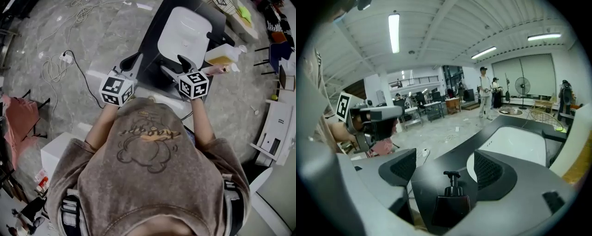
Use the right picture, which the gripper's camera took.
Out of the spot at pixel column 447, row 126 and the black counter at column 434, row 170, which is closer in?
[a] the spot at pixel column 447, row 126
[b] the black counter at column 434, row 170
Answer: b
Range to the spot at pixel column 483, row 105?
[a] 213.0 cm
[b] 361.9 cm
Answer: a
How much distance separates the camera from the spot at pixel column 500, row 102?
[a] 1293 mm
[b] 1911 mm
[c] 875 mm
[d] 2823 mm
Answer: d
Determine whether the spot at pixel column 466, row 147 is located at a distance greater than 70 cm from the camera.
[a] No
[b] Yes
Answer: a
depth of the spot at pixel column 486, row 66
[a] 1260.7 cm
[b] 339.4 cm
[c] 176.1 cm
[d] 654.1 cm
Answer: b
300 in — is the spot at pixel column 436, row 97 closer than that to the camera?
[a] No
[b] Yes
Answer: b
